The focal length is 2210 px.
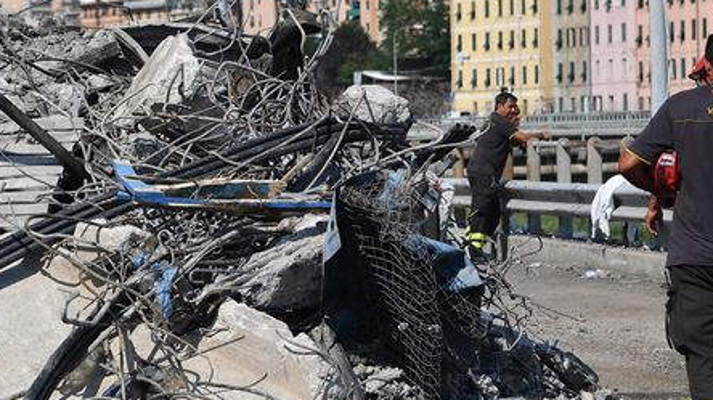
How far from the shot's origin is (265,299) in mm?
10500

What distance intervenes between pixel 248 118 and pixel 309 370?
273 centimetres

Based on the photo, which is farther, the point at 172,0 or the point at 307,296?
the point at 172,0

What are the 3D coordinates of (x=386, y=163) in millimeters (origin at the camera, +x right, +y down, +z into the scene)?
(155, -193, 11552)

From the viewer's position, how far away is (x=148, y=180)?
11164 mm

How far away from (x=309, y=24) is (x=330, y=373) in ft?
15.7

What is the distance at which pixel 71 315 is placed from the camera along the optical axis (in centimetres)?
1038

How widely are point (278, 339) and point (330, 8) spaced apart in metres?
4.40

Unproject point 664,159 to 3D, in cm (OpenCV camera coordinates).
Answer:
(117, -15, 845)

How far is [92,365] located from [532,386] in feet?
8.91

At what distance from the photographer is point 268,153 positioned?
1159cm

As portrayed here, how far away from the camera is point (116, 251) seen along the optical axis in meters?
10.5

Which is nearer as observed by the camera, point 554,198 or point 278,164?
point 278,164

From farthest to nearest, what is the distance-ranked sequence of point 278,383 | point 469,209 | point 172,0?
point 469,209
point 172,0
point 278,383

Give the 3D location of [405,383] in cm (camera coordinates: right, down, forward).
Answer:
(24, 88, 1064)

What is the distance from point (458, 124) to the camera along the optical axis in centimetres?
1201

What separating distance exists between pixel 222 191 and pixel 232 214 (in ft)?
0.72

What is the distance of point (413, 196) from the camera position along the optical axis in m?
11.4

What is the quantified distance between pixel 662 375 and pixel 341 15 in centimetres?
321

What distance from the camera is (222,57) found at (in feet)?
45.6

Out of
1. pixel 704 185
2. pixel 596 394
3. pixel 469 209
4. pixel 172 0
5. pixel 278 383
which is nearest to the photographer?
pixel 704 185

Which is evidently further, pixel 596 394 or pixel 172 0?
pixel 172 0

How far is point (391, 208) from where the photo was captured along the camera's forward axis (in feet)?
35.7
